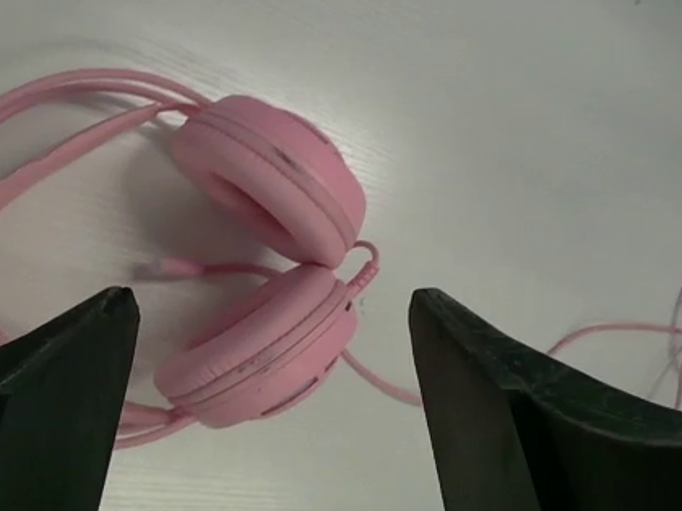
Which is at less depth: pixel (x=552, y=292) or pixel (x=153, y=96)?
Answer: Pixel (x=153, y=96).
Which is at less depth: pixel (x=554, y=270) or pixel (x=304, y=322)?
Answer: Pixel (x=304, y=322).
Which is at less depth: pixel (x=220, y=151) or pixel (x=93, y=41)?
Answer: Pixel (x=220, y=151).
